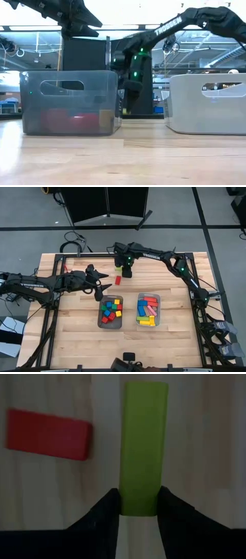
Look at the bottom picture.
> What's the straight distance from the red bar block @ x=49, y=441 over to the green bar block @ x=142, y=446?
7.2 cm
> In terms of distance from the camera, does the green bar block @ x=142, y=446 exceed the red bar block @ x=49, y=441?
no
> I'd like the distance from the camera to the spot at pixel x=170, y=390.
13.0 cm
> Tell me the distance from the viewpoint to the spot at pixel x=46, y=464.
13.6 cm
